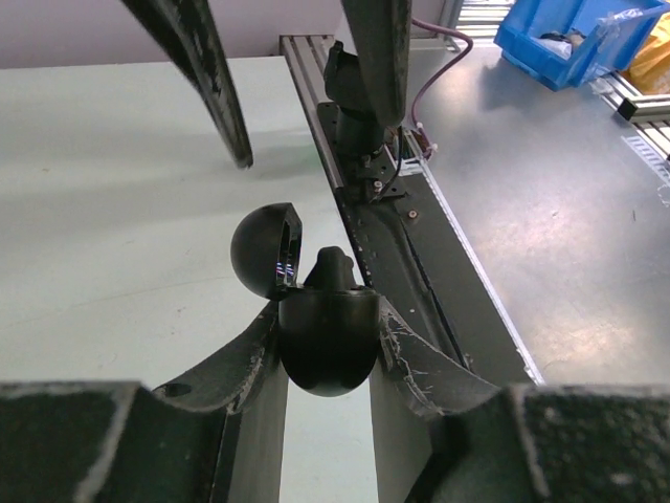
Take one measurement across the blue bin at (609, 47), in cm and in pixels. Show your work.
True span ~ 24.8 cm
Opposite edges: (497, 45), (642, 45)
Span in the image = 642 - 497 = 145 px
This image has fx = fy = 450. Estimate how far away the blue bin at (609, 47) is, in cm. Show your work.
Depth = focal length * true span / span in the image = 450 * 24.8 / 145 = 77.0 cm
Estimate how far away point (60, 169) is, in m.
0.532
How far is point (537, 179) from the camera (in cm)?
59.8
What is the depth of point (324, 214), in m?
0.528
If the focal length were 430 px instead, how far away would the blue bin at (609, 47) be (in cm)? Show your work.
Depth = focal length * true span / span in the image = 430 * 24.8 / 145 = 73.5 cm
